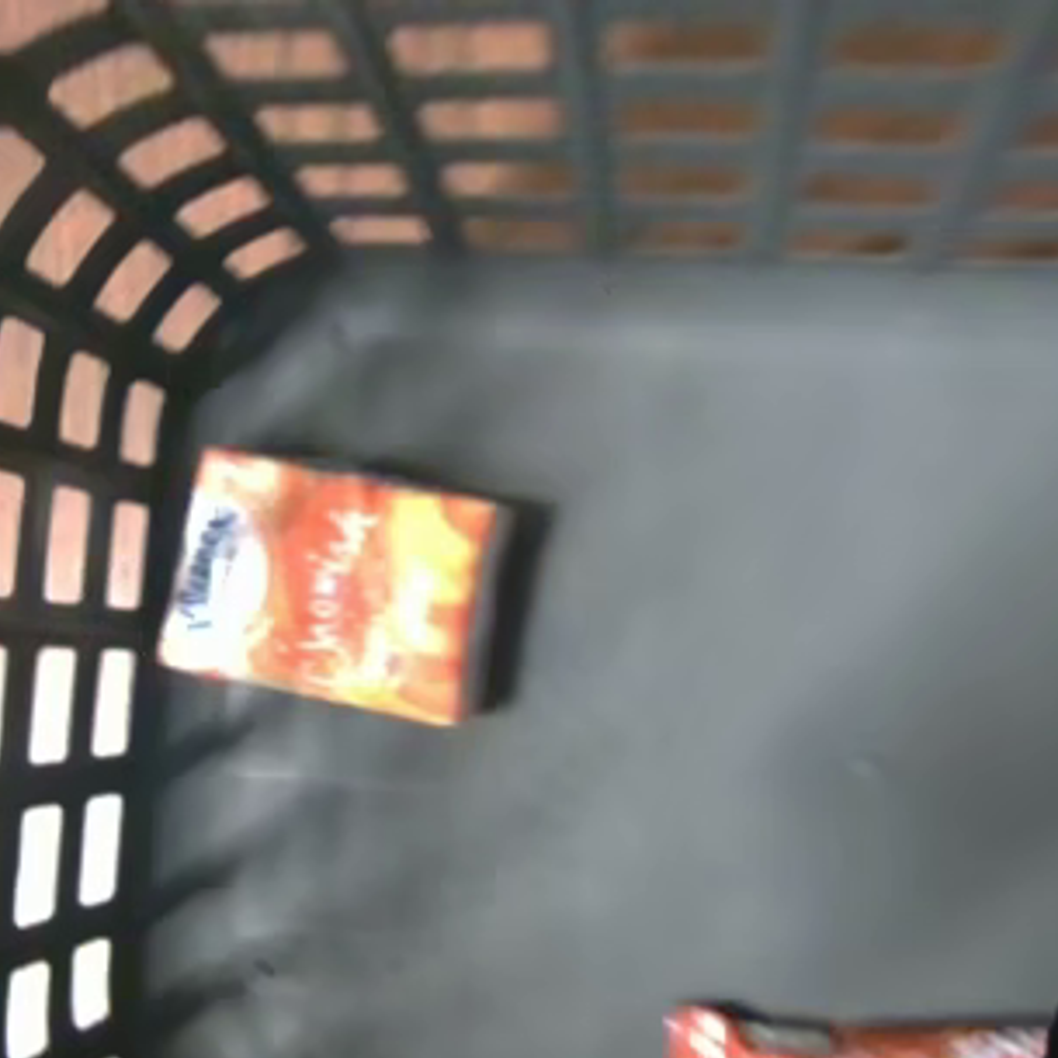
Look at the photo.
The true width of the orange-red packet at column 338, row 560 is 5 cm.
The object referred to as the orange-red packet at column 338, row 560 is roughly 7 cm long.
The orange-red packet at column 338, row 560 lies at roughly 26 cm from the camera.
